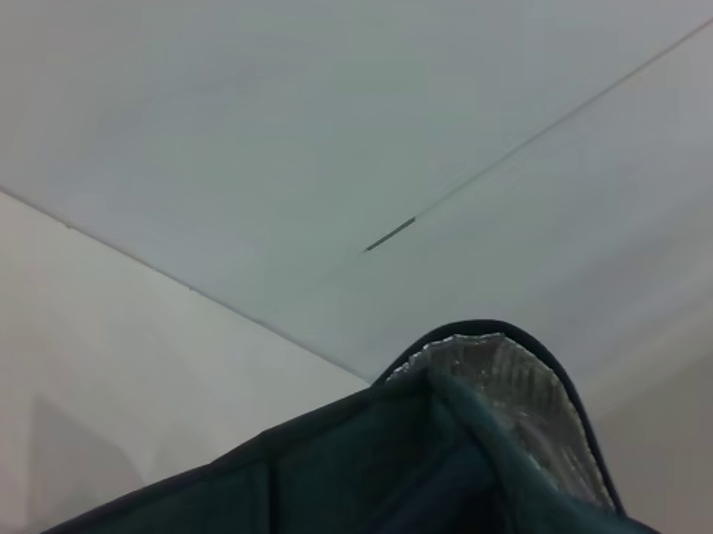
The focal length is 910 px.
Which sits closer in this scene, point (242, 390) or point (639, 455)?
point (242, 390)

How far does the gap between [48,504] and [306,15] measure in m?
0.251

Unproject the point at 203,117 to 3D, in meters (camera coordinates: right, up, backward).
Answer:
(-0.079, 0.078, -0.468)

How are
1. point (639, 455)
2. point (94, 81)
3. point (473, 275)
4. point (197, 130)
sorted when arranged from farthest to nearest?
point (639, 455) > point (473, 275) > point (197, 130) > point (94, 81)

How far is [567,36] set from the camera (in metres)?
0.565

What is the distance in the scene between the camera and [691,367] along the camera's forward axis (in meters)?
1.644

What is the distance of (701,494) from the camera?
160.2 centimetres

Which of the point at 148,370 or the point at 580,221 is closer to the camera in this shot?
the point at 148,370

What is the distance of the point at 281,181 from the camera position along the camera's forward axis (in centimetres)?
55.1

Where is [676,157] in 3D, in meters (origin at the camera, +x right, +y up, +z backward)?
(0.277, 0.096, -0.801)

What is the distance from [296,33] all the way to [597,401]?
118.1 centimetres

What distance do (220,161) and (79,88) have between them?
0.109 meters

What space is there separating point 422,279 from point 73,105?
0.408 metres

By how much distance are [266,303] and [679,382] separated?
1182 mm

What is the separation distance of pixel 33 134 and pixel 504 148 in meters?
0.341

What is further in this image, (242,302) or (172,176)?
(242,302)

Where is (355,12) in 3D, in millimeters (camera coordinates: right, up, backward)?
(0, 129, -456)

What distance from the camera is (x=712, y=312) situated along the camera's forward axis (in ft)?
4.422

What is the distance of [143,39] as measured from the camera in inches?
15.98

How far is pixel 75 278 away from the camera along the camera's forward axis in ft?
1.547

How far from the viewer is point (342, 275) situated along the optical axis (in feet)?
2.282

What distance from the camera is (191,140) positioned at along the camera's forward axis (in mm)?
479

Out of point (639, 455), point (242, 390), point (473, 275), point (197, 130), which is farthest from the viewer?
point (639, 455)
